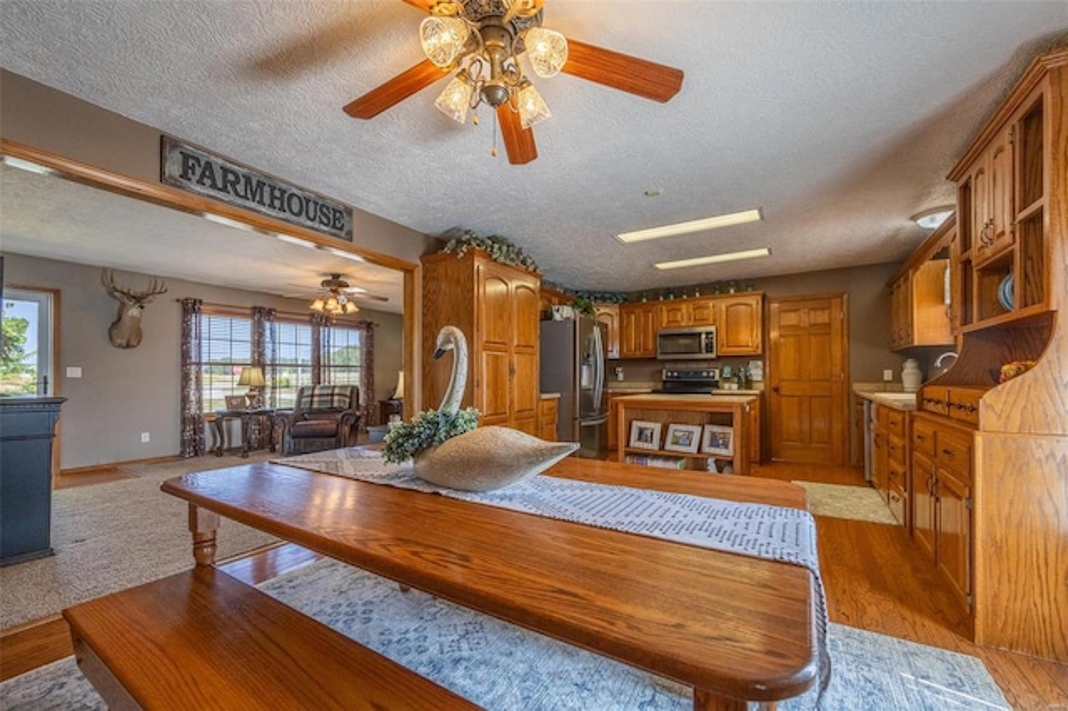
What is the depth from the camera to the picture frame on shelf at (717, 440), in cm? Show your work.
Edges: (701, 441), (733, 441)
Real size across the view ≈ 24.1 cm
Size in the image = 733 - 701 = 32 px
Focal length ≈ 450 px
Depth = focal length * real size / size in the image = 450 * 24.1 / 32 = 338.9 cm
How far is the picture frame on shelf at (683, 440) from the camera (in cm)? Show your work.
Edges: (664, 439), (700, 439)
Real size across the view ≈ 27.8 cm
Size in the image = 700 - 664 = 36 px
Depth = focal length * real size / size in the image = 450 * 27.8 / 36 = 347.5 cm
